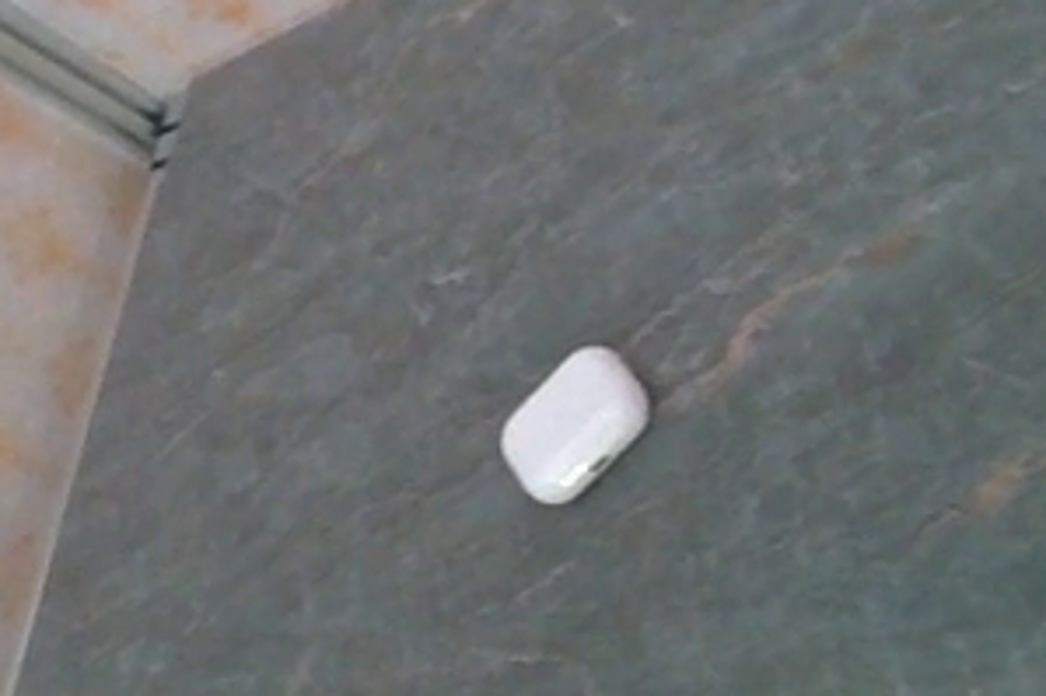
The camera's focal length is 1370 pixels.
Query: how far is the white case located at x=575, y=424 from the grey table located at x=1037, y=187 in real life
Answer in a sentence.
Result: From the grey table located at x=1037, y=187 to the white case located at x=575, y=424 it is 7 inches.
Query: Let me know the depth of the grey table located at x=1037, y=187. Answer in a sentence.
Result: In this image, the depth of the grey table located at x=1037, y=187 is roughly 17 inches.
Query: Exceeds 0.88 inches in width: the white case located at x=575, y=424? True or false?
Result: true
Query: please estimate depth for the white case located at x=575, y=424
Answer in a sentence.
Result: The white case located at x=575, y=424 sits 20 inches from the camera.
